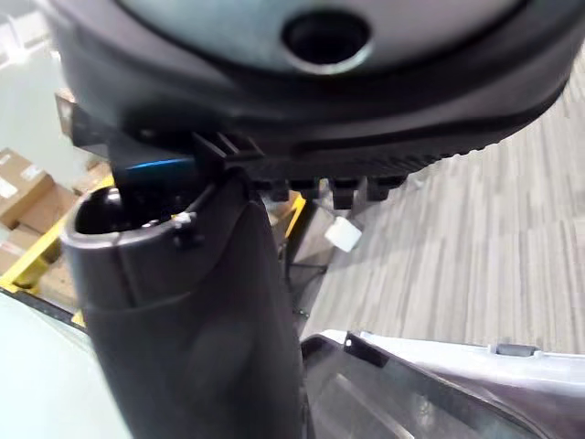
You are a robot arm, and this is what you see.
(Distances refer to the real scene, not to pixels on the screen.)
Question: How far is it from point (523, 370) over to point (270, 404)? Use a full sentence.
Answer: A string stretched from point (523, 370) to point (270, 404) would measure 14.7 centimeters.

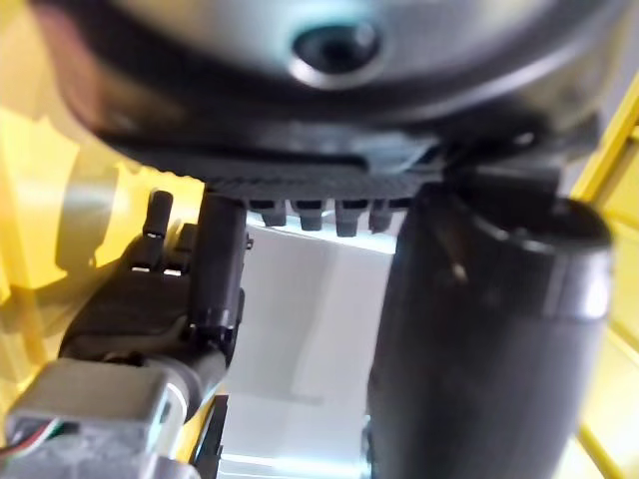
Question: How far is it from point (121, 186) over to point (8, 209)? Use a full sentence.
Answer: A string stretched from point (121, 186) to point (8, 209) would measure 7.1 centimeters.

